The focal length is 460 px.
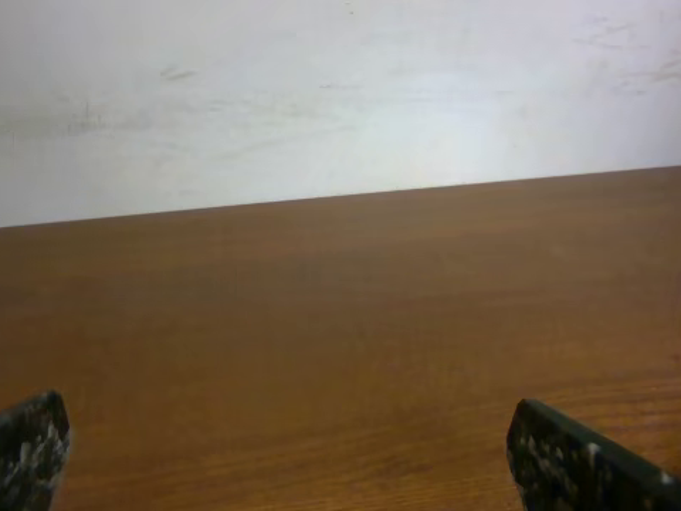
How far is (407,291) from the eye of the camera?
1.461 feet

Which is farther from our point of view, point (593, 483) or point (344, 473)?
point (344, 473)

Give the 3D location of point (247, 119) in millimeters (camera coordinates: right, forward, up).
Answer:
(-117, 570, 170)

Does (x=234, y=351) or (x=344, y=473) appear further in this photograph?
(x=234, y=351)

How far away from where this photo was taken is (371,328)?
0.40m

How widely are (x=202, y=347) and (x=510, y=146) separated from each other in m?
0.51

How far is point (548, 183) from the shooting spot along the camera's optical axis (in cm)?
68.7

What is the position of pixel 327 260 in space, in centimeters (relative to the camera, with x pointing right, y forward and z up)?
(-1.6, 49.5, -0.5)

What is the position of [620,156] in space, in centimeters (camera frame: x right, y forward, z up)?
(41.2, 71.8, 14.6)

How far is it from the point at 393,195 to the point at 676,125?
431mm

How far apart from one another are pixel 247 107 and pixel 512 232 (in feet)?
1.15

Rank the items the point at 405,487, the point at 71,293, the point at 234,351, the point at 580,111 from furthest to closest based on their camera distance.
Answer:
the point at 580,111
the point at 71,293
the point at 234,351
the point at 405,487

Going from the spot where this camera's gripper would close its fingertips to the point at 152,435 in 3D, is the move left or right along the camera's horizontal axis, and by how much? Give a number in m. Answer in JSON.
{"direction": "left", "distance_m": 0.115}

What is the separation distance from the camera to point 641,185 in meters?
0.68

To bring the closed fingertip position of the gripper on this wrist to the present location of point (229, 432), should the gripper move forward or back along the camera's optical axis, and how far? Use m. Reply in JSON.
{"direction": "forward", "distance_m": 0.204}

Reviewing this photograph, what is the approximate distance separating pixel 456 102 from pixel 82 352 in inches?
20.76

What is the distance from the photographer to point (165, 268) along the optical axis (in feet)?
1.57

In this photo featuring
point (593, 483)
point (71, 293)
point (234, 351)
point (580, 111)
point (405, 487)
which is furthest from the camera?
point (580, 111)

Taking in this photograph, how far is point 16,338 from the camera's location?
37.4cm

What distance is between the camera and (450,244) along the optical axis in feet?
1.72

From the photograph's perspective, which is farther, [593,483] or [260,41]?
[260,41]

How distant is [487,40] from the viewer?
1.934 ft

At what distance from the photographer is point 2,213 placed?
552 mm

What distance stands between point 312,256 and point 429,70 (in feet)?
0.94

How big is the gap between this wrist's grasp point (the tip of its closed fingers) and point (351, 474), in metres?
0.21

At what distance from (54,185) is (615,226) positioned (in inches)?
26.98

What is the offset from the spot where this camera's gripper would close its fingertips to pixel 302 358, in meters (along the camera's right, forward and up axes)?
(-0.020, 0.269, -0.047)
